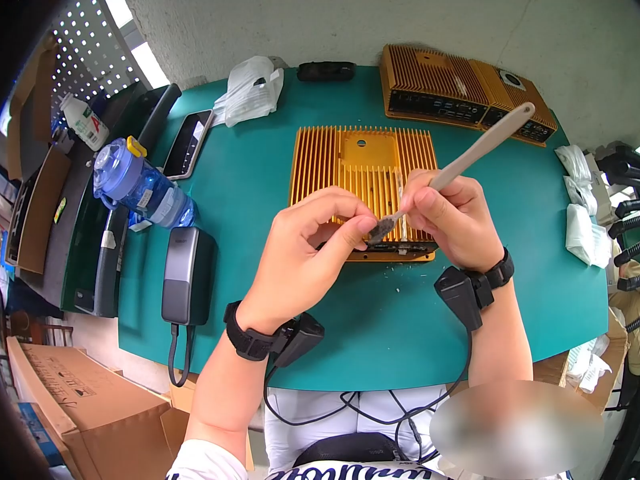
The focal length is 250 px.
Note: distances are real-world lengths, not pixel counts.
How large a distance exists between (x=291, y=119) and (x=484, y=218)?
0.352 metres

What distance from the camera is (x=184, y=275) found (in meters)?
0.284

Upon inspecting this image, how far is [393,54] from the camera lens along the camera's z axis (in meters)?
0.346

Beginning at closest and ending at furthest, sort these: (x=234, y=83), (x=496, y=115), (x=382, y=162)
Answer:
(x=382, y=162)
(x=496, y=115)
(x=234, y=83)

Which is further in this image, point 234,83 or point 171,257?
point 234,83

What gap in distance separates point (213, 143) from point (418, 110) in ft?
1.207

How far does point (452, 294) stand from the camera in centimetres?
19.5

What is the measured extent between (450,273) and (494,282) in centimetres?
5.0

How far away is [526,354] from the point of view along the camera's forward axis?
191 millimetres

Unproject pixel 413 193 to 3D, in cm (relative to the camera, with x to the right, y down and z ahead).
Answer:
(6.7, -3.5, 16.9)

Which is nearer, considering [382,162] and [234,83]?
[382,162]

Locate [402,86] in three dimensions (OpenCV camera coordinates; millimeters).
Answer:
(122, -249, 324)

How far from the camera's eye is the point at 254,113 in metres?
0.376

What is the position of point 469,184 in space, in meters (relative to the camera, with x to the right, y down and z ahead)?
(0.124, -0.049, 0.177)

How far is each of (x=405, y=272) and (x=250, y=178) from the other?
0.270 metres

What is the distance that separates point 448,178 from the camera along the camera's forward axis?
0.530 ft

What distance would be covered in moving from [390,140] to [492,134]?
17.6 centimetres

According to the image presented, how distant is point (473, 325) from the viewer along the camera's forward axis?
0.204 m

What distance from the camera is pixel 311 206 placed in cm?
18.7

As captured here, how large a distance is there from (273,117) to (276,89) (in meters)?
0.053

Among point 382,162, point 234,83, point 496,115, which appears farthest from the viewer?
point 234,83

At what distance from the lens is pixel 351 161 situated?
0.964ft
